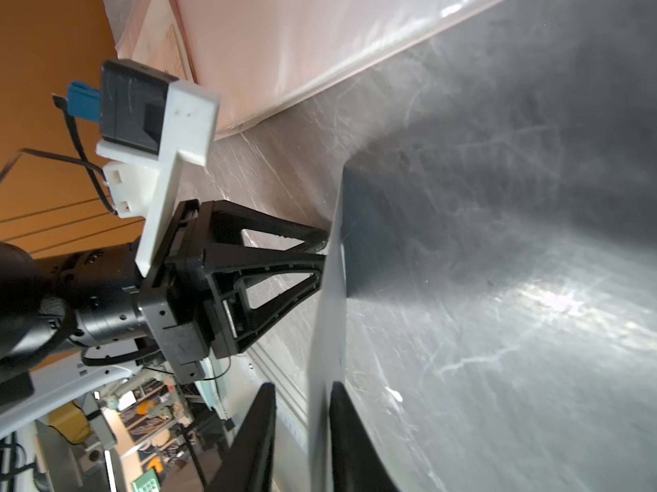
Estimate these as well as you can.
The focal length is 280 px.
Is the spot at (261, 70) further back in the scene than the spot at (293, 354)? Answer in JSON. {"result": false}
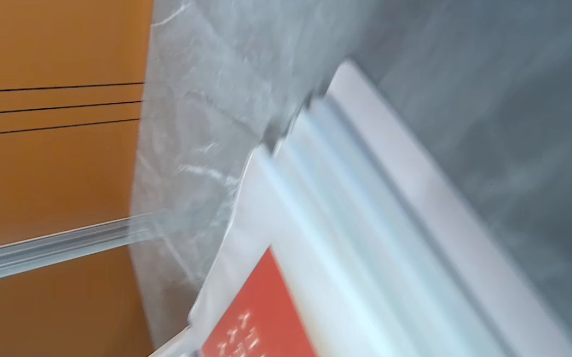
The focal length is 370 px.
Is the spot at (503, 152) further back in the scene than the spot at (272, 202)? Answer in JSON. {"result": false}
